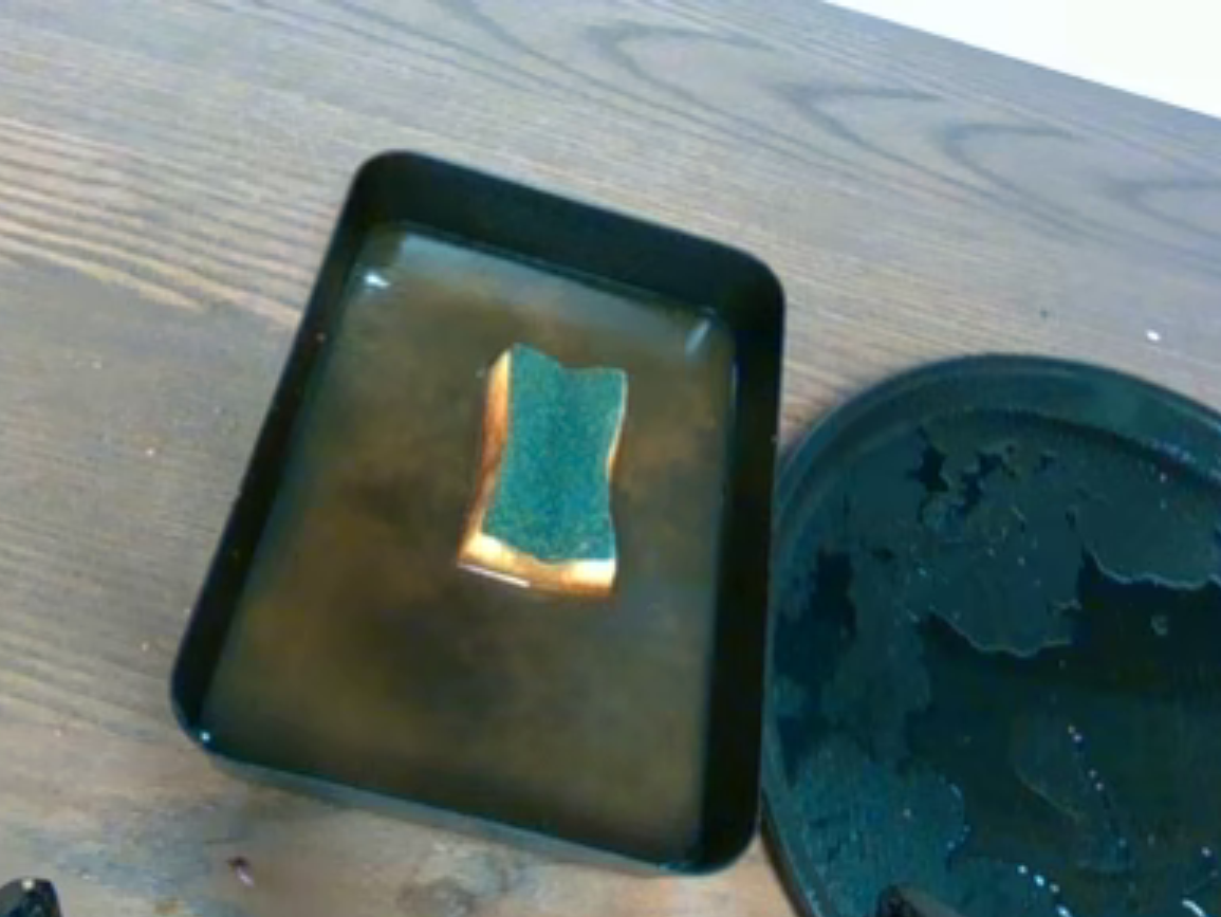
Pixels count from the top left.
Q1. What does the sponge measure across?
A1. about 1.9 inches

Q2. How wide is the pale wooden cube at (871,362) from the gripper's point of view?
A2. not in this picture

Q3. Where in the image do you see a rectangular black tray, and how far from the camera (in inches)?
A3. (271,477), 15.0 inches

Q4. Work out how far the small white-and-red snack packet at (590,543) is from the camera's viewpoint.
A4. not visible

